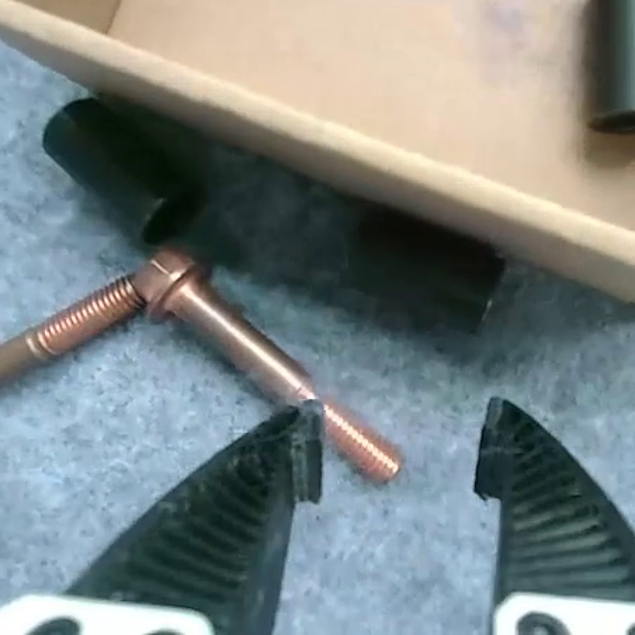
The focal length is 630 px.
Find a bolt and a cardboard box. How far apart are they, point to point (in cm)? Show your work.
Bolt: pixel (170, 283), depth ≈ 14.4 cm
Cardboard box: pixel (417, 86), depth ≈ 15.1 cm
Gap in the image plane ≈ 7.3 cm
Depth gap = 15.1 - 14.4 = 0.7 cm
Distance = √(gap in the image plane² + depth gap²) = √(7.3² + 0.7²) = 7.3 cm
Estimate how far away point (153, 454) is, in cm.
15.9
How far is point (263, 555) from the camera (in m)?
0.09
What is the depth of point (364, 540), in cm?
15.3
